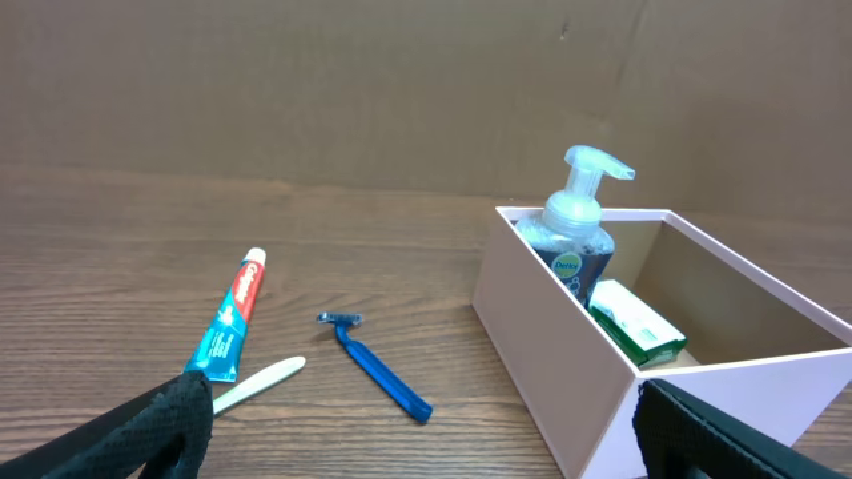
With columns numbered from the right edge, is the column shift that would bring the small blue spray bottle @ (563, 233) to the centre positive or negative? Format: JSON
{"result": "positive"}
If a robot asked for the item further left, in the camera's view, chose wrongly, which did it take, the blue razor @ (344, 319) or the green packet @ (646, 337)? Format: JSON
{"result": "the green packet"}
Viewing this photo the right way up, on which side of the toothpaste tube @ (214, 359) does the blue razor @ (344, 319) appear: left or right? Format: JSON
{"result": "right"}
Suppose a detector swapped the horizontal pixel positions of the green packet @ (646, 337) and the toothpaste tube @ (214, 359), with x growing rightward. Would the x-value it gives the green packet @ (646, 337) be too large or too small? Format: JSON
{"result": "too small"}
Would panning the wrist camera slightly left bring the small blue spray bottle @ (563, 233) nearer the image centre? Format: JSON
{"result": "no"}
